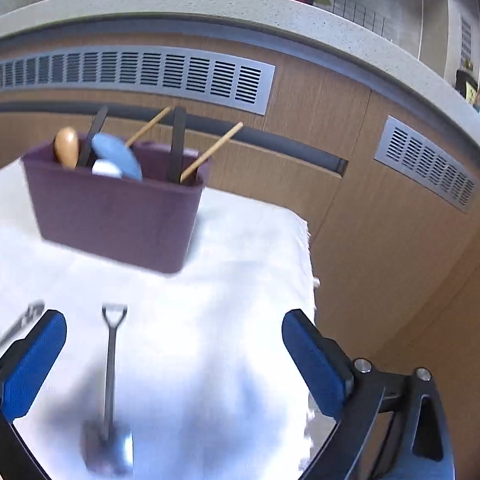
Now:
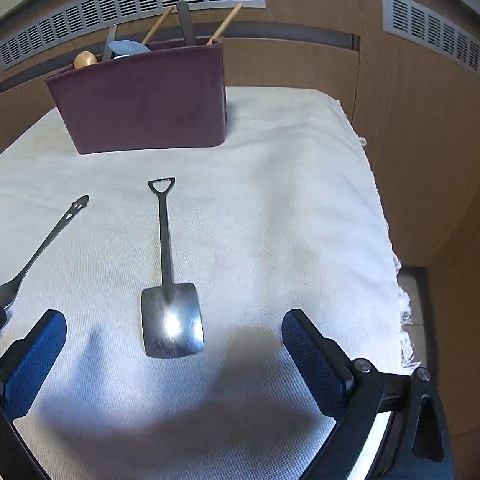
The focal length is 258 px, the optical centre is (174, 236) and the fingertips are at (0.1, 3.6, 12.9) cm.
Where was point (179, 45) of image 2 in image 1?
[160, 173]
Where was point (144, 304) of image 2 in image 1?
[85, 432]
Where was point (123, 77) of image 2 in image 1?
[96, 191]
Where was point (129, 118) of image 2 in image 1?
[94, 225]
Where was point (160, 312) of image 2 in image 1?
[100, 442]
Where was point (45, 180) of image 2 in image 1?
[4, 260]
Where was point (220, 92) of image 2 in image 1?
[188, 229]
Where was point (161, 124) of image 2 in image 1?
[125, 243]
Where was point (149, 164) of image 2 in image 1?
[106, 280]
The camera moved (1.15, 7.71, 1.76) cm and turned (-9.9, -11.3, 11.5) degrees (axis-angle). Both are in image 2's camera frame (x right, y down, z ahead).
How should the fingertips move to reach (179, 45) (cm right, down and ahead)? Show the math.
In image 1: (160, 173)
Lens distortion: too large to triangulate
Depth by eye ≈ 22.4 cm
Right of the camera ≈ 0.5 cm
Down from the camera ≈ -20.7 cm
From the fingertips = (right, down, depth) - fingertips = (0.5, -20.7, 22.4) - (0.1, 3.6, 12.9) = (0.4, -24.3, 9.5) cm
Would closing now pinch that exact spot? no
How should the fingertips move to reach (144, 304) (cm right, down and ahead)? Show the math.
In image 1: (85, 432)
Lens distortion: too large to triangulate
Depth by eye ≈ 14.5 cm
Right of the camera ≈ -1.8 cm
Down from the camera ≈ 4.0 cm
From the fingertips = (right, down, depth) - fingertips = (-1.8, 4.0, 14.5) - (0.1, 3.6, 12.9) = (-1.9, 0.4, 1.6) cm
Would closing now pinch that exact spot? maybe
